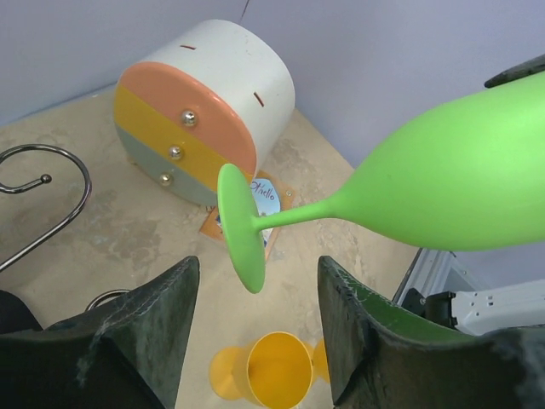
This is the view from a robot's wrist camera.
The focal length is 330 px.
[request] Need the camera-distance difference: the spot at pixel (276, 250) minus the spot at pixel (278, 392). A rough figure will do. Reply in plain English.
[reply] Around 24cm, I think.
[request] Camera distance of the spot at pixel (364, 323)? A rough figure will do. Reply in plain English.
[reply] Looks like 8cm.
[request] What's the length of the vector from the spot at pixel (203, 301) to the spot at pixel (364, 323)? A rough figure will do. Reply in plain English.
[reply] approx 50cm
[request] i need the depth for the spot at pixel (203, 301)
A rough figure will do. Reply in plain English.
[reply] 54cm or so.
[request] Distance between the spot at pixel (5, 207) and the spot at pixel (192, 143) please
A rough figure will do. Reply in plain English.
[reply] They're about 29cm apart.
